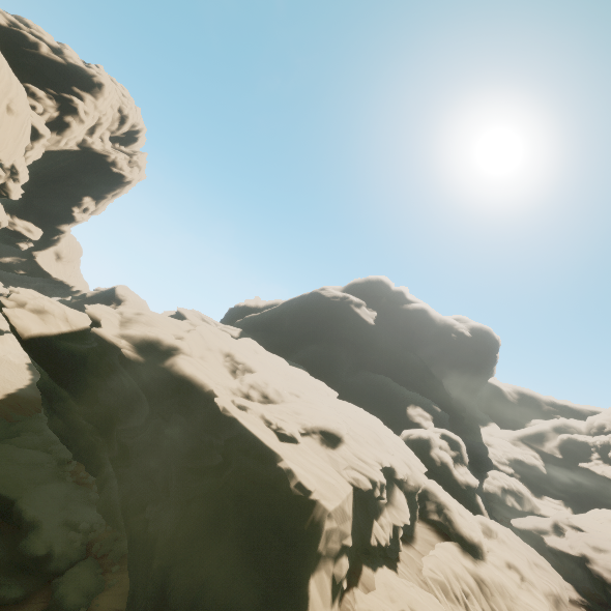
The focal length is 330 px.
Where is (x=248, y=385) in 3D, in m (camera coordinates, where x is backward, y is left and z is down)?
(-23.32, 4.03, 5.61)

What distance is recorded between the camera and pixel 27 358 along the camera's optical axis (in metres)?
52.4

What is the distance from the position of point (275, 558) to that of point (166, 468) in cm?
770

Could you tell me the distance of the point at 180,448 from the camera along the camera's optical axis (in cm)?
1828

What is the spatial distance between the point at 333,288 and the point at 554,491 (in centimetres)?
5713

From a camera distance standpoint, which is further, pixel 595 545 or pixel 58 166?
pixel 58 166

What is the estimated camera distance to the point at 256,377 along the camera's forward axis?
24.6 meters

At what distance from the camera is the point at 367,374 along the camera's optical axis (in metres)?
53.7

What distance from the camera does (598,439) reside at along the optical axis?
6368 centimetres

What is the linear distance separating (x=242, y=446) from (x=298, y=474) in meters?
3.39

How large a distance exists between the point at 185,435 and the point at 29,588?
11.3 meters

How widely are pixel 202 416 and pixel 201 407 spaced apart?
664mm

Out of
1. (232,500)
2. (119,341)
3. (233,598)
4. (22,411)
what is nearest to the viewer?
(233,598)

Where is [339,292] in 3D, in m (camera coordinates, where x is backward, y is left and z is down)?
(-64.77, -6.57, -2.55)

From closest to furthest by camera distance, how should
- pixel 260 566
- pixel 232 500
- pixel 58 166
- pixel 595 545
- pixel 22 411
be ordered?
pixel 260 566
pixel 232 500
pixel 595 545
pixel 22 411
pixel 58 166

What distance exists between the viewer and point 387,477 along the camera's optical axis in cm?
2369

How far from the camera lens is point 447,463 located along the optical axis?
113 feet

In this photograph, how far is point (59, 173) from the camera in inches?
2151

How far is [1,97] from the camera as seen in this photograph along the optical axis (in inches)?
1214

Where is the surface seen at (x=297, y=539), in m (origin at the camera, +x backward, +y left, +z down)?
(-14.73, 0.34, 10.17)

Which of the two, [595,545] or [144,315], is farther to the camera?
[595,545]

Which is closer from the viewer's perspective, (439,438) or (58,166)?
(439,438)

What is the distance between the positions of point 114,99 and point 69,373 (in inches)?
2062
